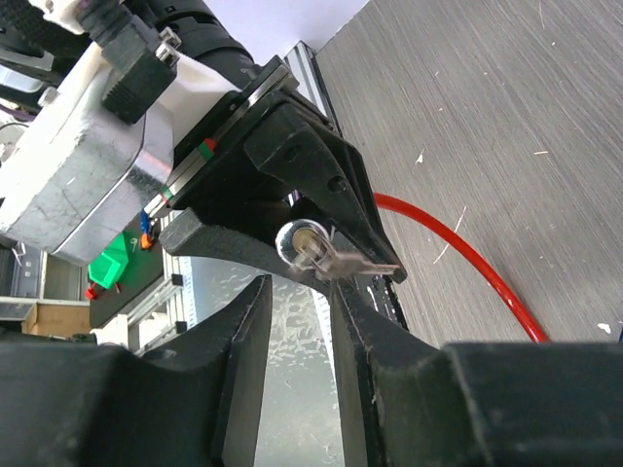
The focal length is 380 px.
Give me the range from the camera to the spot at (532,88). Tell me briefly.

The estimated depth of the spot at (532,88) from the camera is 42.9 cm.

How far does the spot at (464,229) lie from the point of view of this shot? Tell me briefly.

The estimated depth of the spot at (464,229) from the camera is 45.5 cm.

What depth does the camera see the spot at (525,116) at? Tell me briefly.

The spot at (525,116) sits 42.9 cm from the camera.

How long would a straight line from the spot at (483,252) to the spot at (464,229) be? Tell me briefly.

The spot at (464,229) lies at a distance from the spot at (483,252) of about 3.6 cm.

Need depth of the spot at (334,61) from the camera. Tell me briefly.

The range from the camera to the spot at (334,61) is 67.3 cm.

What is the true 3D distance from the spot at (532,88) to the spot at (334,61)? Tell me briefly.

The 3D distance between the spot at (532,88) and the spot at (334,61) comes to 35.0 cm.

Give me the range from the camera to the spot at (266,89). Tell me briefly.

The distance between the lens and the spot at (266,89) is 13.3 cm.

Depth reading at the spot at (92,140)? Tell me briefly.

The spot at (92,140) sits 8.1 cm from the camera.

